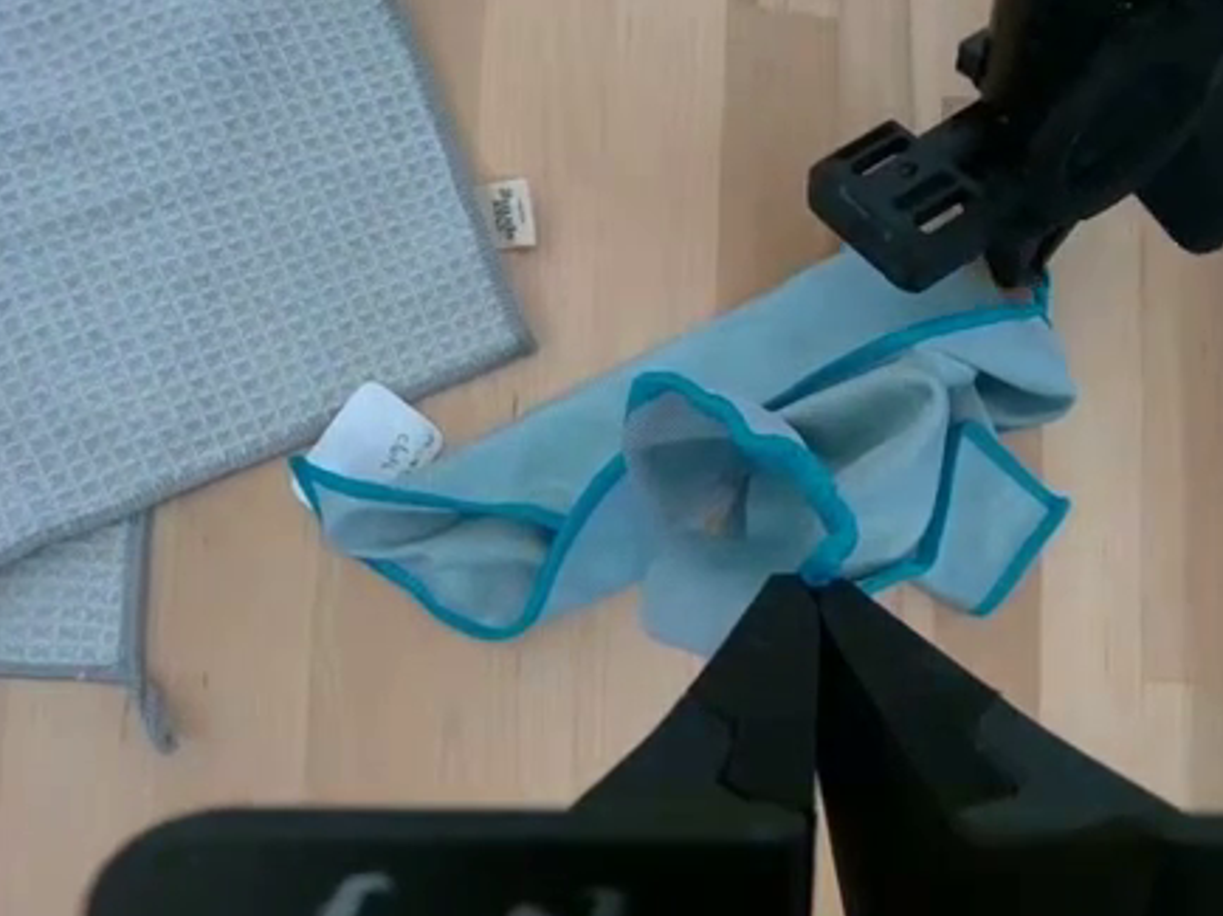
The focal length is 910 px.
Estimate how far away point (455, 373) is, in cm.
33.1
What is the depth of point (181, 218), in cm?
31.6
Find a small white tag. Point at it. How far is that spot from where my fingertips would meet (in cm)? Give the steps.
Where the fingertips would meet: at (791, 635), depth: about 10.9 cm
Small white tag: at (381, 438), depth: about 32.5 cm
Ahead = object depth - fingertip depth = 32.5 - 10.9 = 21.6 cm
Right of the fingertips: about -12.6 cm
Down from the fingertips: about -3.4 cm
Straight-line distance = sqrt(ahead^2 + right^2 + down^2) = sqrt(21.6^2 + (-12.6)^2 + (-3.4)^2) = 25.2 cm
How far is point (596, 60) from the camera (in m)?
0.356
